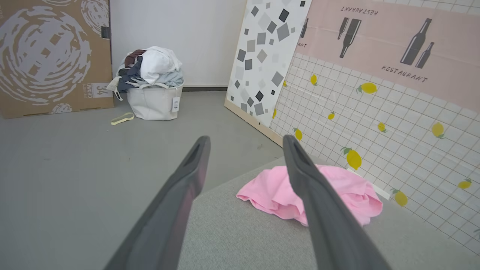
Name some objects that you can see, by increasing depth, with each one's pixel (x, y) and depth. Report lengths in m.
pink cloth: [271, 192]; 0.349 m
pile of clothes: [153, 66]; 1.074 m
white patterned board: [270, 30]; 1.198 m
white laundry basket: [156, 104]; 1.204 m
yellow strap: [123, 118]; 1.223 m

